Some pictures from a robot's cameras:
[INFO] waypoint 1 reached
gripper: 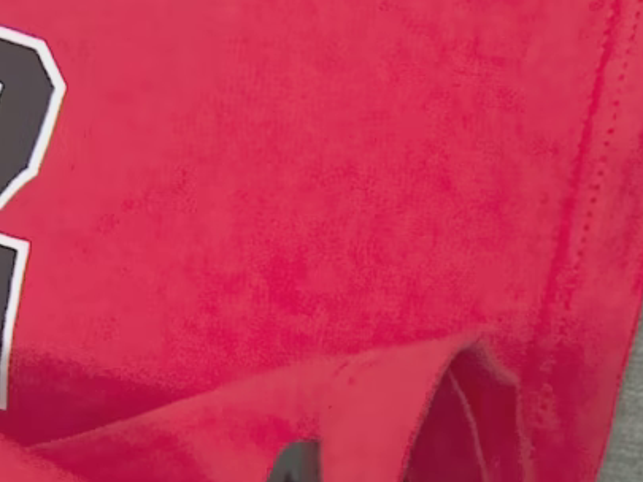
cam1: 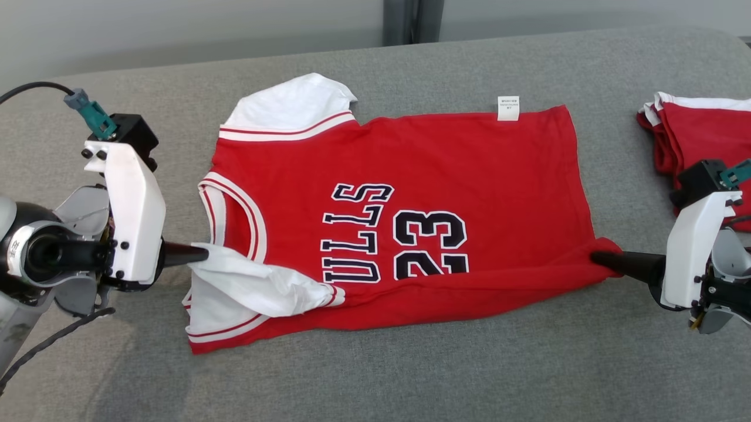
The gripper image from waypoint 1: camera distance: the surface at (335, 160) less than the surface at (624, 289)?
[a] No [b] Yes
a
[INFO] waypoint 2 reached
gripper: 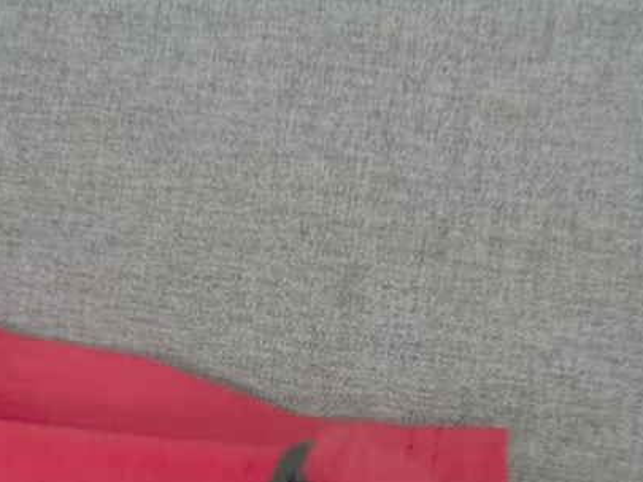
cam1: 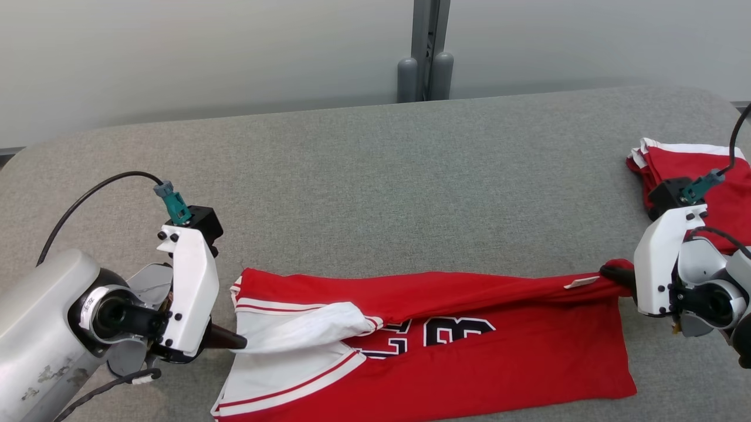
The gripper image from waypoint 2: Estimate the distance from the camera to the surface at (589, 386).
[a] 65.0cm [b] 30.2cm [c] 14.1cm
c
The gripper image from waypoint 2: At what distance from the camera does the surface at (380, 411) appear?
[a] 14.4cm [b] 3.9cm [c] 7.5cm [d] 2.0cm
a
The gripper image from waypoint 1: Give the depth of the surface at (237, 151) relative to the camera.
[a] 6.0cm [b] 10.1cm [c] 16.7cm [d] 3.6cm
c
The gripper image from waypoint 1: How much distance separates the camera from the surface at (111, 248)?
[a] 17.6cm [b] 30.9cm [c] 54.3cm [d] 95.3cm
a
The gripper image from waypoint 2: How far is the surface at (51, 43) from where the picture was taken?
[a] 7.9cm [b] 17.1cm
b
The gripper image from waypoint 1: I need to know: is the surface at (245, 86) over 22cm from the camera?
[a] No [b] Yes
a
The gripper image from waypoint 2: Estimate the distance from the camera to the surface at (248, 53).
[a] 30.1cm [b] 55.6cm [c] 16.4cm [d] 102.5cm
c
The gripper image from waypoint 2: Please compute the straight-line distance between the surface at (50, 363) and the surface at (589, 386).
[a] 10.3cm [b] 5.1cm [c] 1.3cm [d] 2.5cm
a
